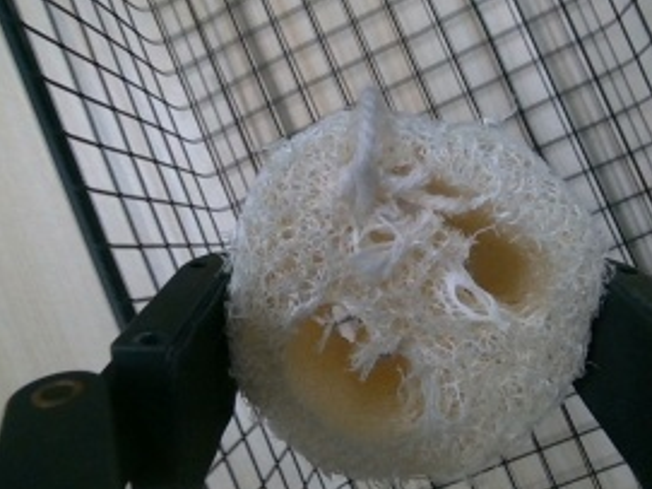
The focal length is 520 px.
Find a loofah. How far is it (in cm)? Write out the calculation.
Position in the image: (415, 283)
Endpoints: (231, 247), (583, 349)
Span in the image = sqrt((583 - 231)^2 + (349 - 247)^2) = 366 px
Physical span ≈ 5.1 cm
Depth = focal length * physical span / span in the image = 520 * 5.1 / 366 = 7.2 cm
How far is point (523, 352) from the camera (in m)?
0.070
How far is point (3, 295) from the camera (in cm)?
19.8
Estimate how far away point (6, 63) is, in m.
0.197
